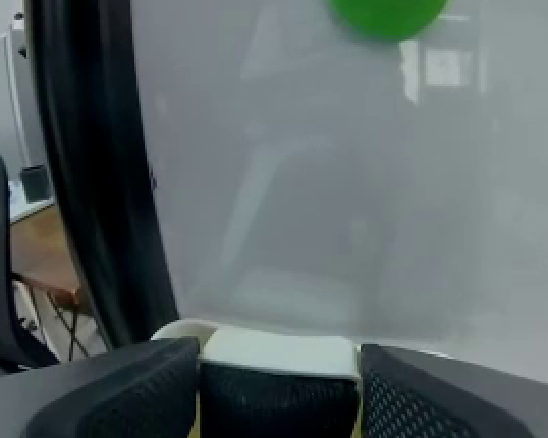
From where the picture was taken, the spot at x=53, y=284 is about 0.611 m away.
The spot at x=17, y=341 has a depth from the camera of 0.616 m.
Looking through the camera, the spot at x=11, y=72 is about 1.299 m away.
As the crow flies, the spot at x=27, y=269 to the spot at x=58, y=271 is 0.118 m.
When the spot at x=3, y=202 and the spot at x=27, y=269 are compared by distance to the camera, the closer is the spot at x=3, y=202.
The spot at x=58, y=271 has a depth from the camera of 0.646 m.
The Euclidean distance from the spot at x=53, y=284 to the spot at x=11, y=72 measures 1.521 m.
